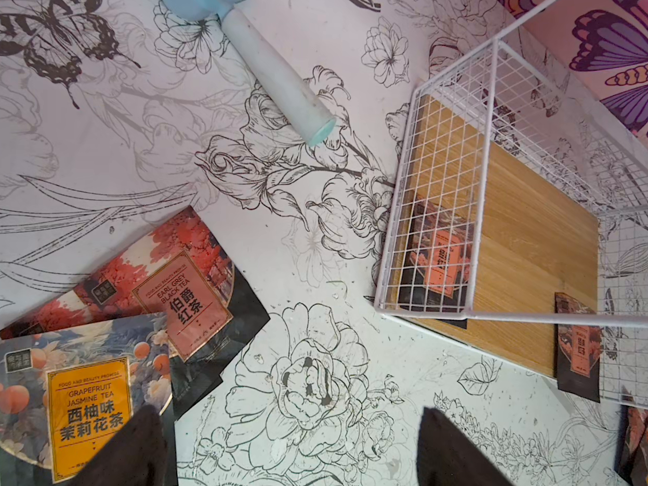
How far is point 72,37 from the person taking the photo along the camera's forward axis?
7.54 inches

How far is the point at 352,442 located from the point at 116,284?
191 millimetres

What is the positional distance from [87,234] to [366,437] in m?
0.229

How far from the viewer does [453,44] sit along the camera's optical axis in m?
0.375

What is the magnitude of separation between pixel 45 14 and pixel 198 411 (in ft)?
0.779

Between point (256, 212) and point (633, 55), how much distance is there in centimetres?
54.1

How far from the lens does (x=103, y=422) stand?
0.570ft

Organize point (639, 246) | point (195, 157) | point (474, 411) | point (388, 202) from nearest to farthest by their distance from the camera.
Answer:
1. point (195, 157)
2. point (388, 202)
3. point (474, 411)
4. point (639, 246)

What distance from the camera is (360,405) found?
266 millimetres

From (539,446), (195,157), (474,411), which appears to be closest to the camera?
(195,157)

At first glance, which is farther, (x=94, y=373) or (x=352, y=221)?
(x=352, y=221)

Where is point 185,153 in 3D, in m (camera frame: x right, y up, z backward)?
(-0.091, 0.055, -0.219)

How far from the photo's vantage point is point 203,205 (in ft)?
0.730

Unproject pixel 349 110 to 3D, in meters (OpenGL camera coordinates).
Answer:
(0.020, 0.105, -0.294)

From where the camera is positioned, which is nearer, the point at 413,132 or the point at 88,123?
the point at 88,123

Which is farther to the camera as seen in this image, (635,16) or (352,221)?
(635,16)

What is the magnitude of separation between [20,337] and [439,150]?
32.4 centimetres

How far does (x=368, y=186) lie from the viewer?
11.56 inches

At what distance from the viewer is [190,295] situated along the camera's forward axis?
205 millimetres

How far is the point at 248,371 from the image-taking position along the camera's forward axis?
0.226m

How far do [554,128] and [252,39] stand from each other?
39.7 centimetres

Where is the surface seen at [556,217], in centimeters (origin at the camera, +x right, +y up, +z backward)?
(25.4, 2.8, -41.1)

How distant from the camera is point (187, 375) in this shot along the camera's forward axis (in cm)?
20.2
